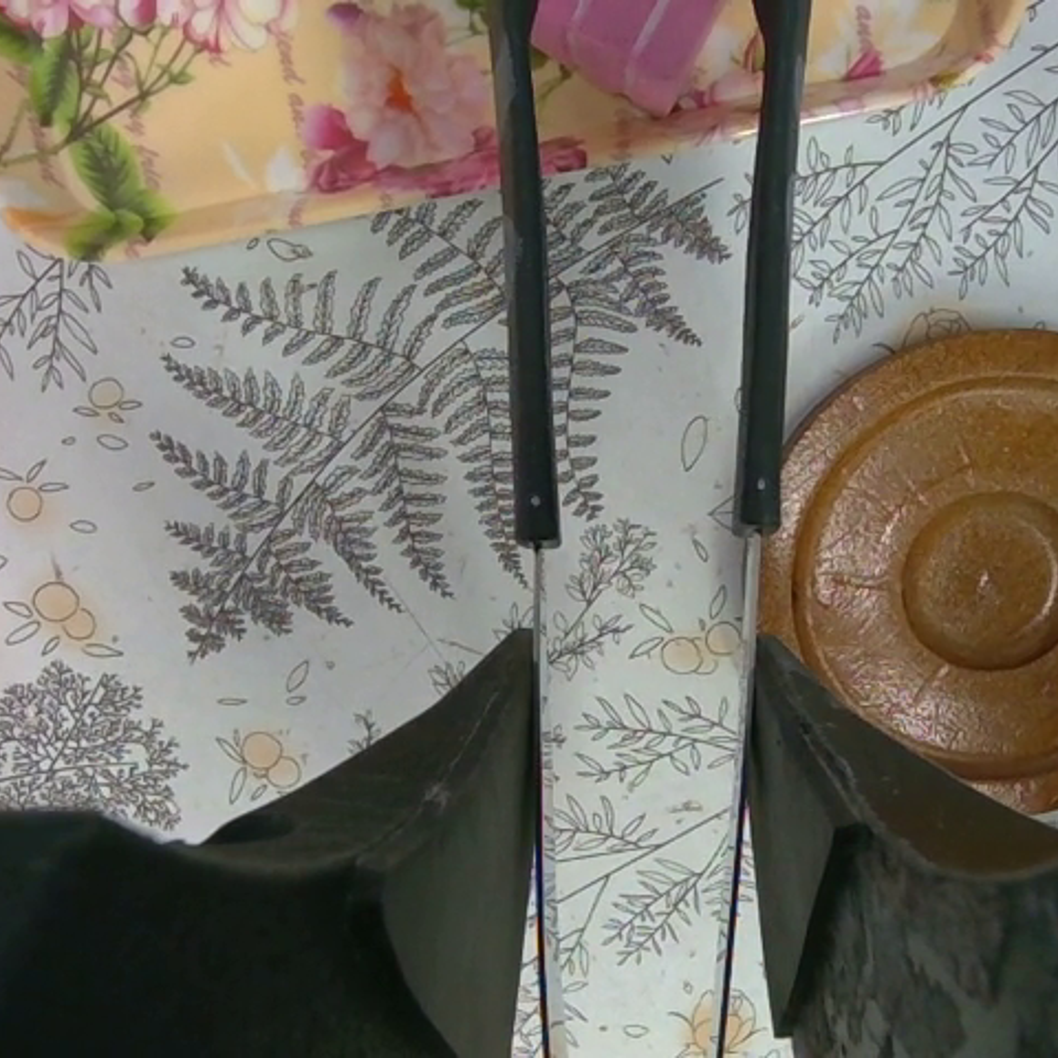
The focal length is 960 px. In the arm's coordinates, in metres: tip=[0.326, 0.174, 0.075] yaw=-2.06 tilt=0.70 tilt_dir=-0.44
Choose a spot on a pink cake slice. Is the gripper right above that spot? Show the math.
Pink cake slice: pixel (631, 42)
Spot straight below the gripper: (662, 566)
Offset right in the image ≈ -0.004 m
Offset up in the image ≈ 0.102 m
Image right, in the arm's axes = (cos(yaw), sin(yaw)) = (cos(-2.06), sin(-2.06)) = (-0.470, -0.883)
Image up, in the arm's axes = (-sin(yaw), cos(yaw)) = (0.883, -0.470)
Move = offset right * image right + offset up * image up = -0.004 * (-0.470, -0.883) + 0.102 * (0.883, -0.470) = (0.092, -0.044) m
Goal = tip + move = (0.326, 0.174) + (0.092, -0.044) = (0.418, 0.130) m
Distance to move = sqrt(0.092^2 + (-0.044)^2) = 0.102 m
Lined up (within 0.02 m)? 0.102 >= 0.02, so no
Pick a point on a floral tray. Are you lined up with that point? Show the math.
Floral tray: pixel (177, 122)
Spot straight below the gripper: (662, 566)
Offset right in the image ≈ -0.102 m
Offset up in the image ≈ 0.098 m
Image right, in the arm's axes = (cos(yaw), sin(yaw)) = (cos(-2.06), sin(-2.06)) = (-0.470, -0.883)
Image up, in the arm's axes = (-sin(yaw), cos(yaw)) = (0.883, -0.470)
Move = offset right * image right + offset up * image up = -0.102 * (-0.470, -0.883) + 0.098 * (0.883, -0.470) = (0.134, 0.044) m
Goal = tip + move = (0.326, 0.174) + (0.134, 0.044) = (0.460, 0.218) m
Distance to move = sqrt(0.134^2 + 0.044^2) = 0.141 m
Lined up (within 0.02 m)? 0.141 >= 0.02, so no
